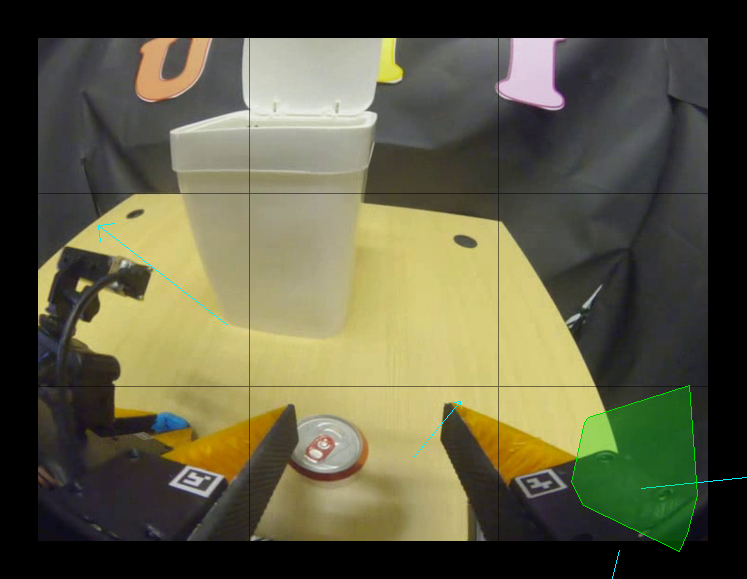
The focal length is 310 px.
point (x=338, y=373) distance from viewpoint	353 millimetres
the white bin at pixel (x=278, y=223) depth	269 millimetres
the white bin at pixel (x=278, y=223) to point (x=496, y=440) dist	262 millimetres
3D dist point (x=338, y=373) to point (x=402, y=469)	154 millimetres
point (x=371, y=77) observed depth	297 millimetres
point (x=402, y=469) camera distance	259 millimetres
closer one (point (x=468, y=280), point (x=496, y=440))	point (x=496, y=440)
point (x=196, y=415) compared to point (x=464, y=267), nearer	point (x=196, y=415)
